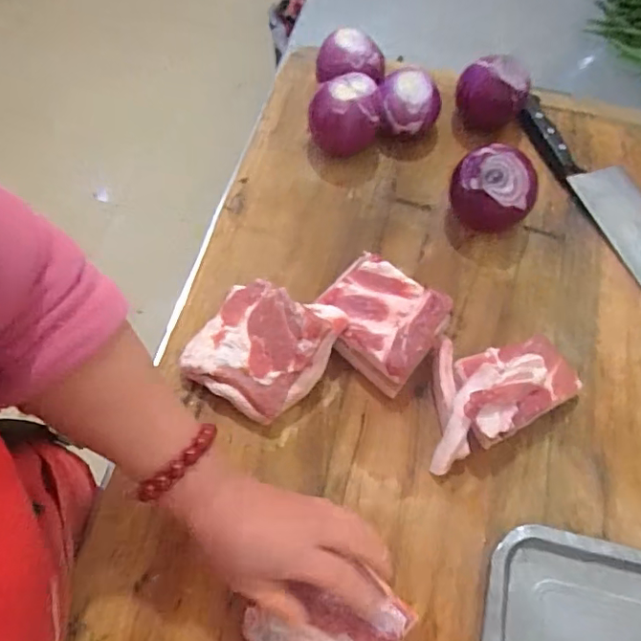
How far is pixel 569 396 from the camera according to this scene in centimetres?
53.3

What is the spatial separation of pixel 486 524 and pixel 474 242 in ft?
1.001

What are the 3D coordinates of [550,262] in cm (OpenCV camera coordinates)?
(26.0, -6.5, 62.3)

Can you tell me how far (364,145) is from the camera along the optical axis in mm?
671

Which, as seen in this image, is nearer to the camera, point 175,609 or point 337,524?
point 337,524

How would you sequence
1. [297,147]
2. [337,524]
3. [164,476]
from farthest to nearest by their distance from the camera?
[297,147]
[337,524]
[164,476]

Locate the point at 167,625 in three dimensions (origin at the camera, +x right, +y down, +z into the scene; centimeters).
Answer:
(-12.3, 24.6, 43.3)

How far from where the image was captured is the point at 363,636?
0.399m

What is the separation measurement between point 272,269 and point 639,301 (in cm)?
40.0

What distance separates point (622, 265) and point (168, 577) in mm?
562

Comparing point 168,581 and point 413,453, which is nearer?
point 168,581

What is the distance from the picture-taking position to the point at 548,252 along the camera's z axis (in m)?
0.629

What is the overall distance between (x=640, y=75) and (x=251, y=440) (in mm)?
869

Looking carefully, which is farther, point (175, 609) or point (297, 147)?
point (297, 147)

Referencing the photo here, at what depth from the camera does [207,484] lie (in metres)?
0.370

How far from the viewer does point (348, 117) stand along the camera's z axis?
622mm

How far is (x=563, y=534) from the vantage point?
470 millimetres

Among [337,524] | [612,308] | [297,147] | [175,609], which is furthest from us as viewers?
[297,147]

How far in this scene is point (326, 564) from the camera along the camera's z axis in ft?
1.227

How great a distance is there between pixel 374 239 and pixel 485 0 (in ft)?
2.975

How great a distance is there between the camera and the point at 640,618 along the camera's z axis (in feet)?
1.478

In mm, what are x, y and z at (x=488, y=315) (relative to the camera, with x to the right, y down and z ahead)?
(182, -6, 596)

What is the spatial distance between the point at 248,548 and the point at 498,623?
0.734 ft
